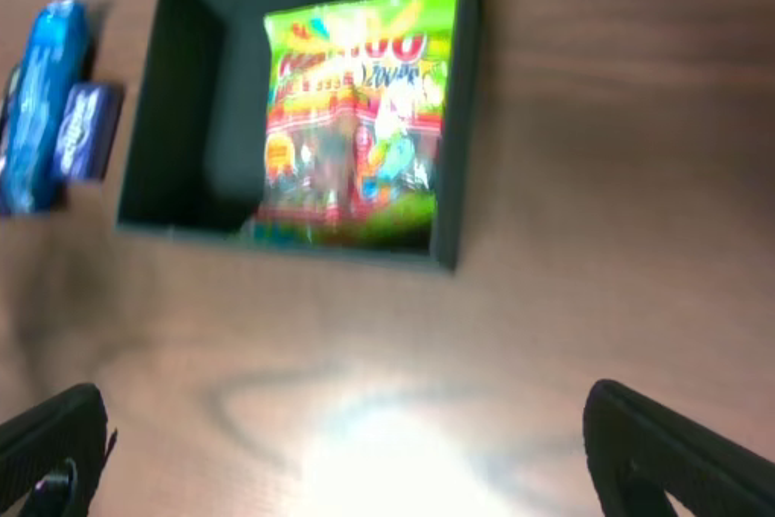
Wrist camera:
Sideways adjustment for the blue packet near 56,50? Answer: 23.3 centimeters to the left
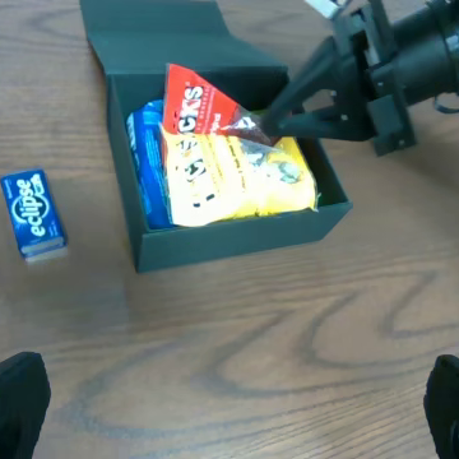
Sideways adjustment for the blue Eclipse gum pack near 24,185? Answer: 19.3 centimeters to the left
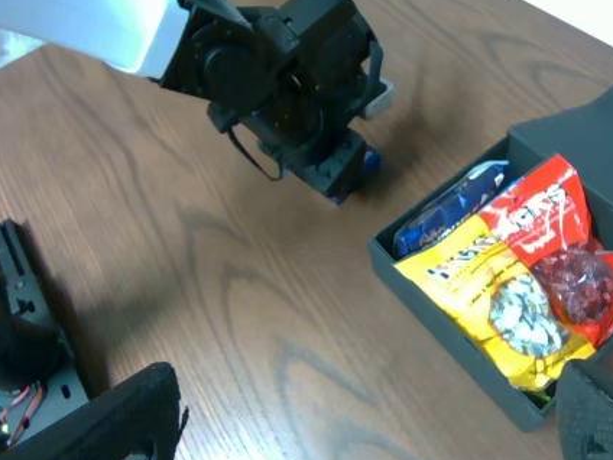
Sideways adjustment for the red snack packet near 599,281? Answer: 19.9 centimeters to the right
